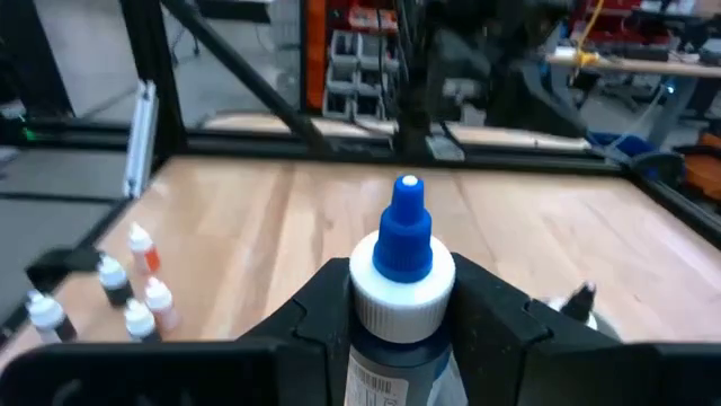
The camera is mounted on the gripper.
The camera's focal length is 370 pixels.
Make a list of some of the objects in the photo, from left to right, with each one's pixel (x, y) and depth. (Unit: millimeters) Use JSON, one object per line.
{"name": "white bottle with black tip", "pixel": [46, 315], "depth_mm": 259}
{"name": "white bottle with black tip", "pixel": [113, 277], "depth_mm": 298}
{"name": "white bottle with black tip", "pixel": [140, 321], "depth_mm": 263}
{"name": "white bottle with black tip", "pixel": [159, 301], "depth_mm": 276}
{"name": "wooden desk", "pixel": [236, 239], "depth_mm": 397}
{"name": "white bottle with black tip", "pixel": [579, 306], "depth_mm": 199}
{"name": "wooden desk", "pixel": [673, 68], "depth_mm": 2042}

